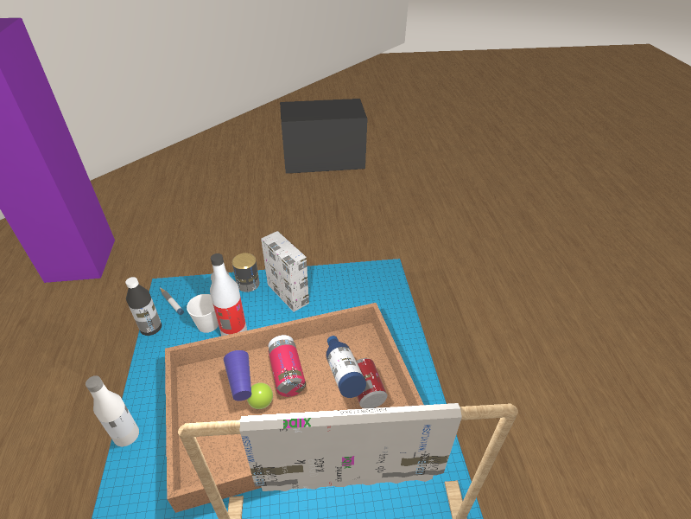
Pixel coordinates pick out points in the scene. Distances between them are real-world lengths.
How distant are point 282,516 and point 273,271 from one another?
0.68m

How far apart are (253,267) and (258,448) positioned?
814 mm

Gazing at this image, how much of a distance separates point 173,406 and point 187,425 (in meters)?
0.52

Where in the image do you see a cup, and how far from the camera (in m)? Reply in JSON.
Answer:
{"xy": [238, 374], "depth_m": 1.157}

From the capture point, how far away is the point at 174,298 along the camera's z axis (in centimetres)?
148.5

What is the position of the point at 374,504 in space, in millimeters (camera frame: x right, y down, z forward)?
(64, 543, 1032)

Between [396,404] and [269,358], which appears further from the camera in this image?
[269,358]

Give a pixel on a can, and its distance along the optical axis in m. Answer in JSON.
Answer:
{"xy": [372, 387], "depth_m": 1.165}

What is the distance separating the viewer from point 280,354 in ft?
4.05

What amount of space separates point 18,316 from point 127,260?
565 mm

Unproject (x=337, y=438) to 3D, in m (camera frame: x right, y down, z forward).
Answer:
(-0.012, 0.267, 0.698)

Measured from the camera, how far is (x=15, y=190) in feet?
6.83

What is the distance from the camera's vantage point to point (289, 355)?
1.23 meters

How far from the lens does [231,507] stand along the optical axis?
1014 mm

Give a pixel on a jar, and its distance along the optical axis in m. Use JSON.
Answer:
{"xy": [286, 366], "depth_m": 1.205}

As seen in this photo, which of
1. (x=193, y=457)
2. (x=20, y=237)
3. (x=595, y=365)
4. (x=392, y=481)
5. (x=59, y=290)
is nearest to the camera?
(x=193, y=457)

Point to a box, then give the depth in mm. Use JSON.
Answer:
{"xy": [286, 270], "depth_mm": 1347}

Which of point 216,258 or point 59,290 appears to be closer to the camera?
point 216,258

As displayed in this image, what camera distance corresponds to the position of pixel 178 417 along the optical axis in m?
1.18

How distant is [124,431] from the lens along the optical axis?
1093mm

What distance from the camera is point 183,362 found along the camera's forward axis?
1.29 meters
